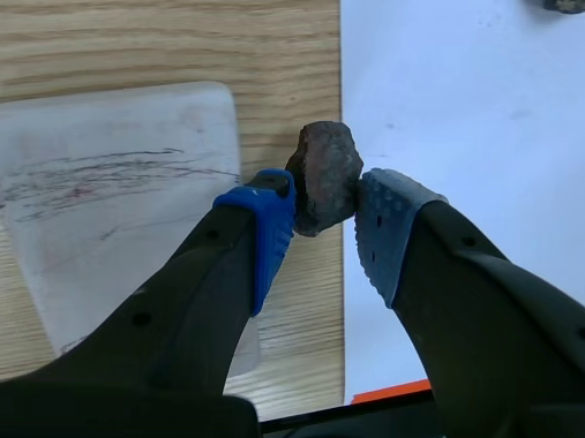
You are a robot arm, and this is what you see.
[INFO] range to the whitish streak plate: 12 centimeters.
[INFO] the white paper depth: 13 centimeters.
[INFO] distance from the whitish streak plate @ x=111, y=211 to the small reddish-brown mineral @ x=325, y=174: 6 centimeters.
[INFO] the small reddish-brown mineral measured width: 2 centimeters.
